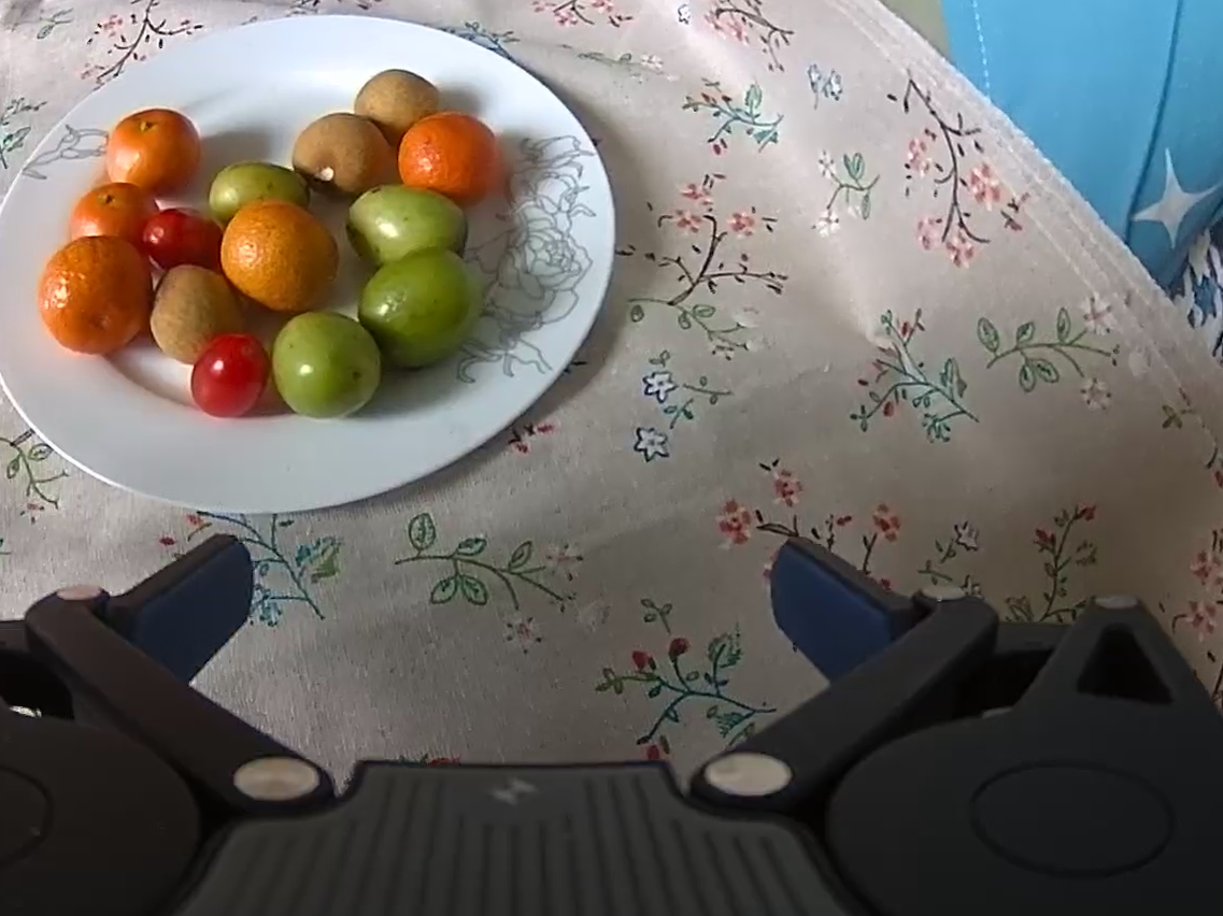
[request] Someone mistakenly called the bigger of these two the smaller one. Which did they call smaller, the red tomato at <231, 372> or the white plate at <250, 86>? Format: JSON
[reply] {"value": "the white plate"}
[request] If both sat the same distance from one lamp, which of the white plate at <250, 86> or the green fruit at <327, 372> would cast the smaller shadow? Format: JSON
[reply] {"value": "the green fruit"}
[request] With 12 o'clock as straight ahead, which is closer to the direction of the red tomato at <231, 372> for a viewer in front of the camera looking back at it: 3 o'clock or 9 o'clock? Format: JSON
[reply] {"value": "3 o'clock"}
